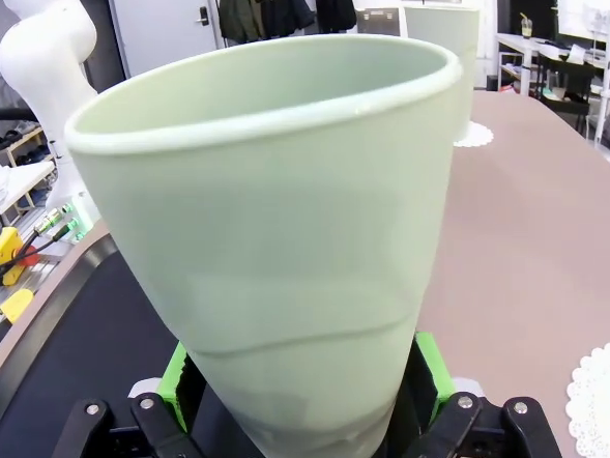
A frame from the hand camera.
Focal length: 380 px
Estimate the real-world distance between the bare coaster at x=599, y=390 and the surface at x=117, y=289. Answer in cm. Reply in plain English. roughly 33.2 centimetres
How far does the camera sit from the surface at x=249, y=371 (cm)? Reply in plain English. 8.9 centimetres, roughly.
Of the surface at x=295, y=284 and the bare coaster at x=599, y=390, which is a longer way from the camera? Reply in plain English. Probably the bare coaster at x=599, y=390.
Determine the distance from the surface at x=203, y=339 to the surface at x=462, y=339. Answer in cm. Reply in plain English. It comes to 16.5 centimetres.
Between the surface at x=349, y=435 and the surface at x=117, y=289, which is further from where the shot was taken? Reply in plain English. I'd go with the surface at x=117, y=289.
i need the depth for the surface at x=504, y=155
Answer in cm. Reply in plain English. Maybe 37.3 centimetres.
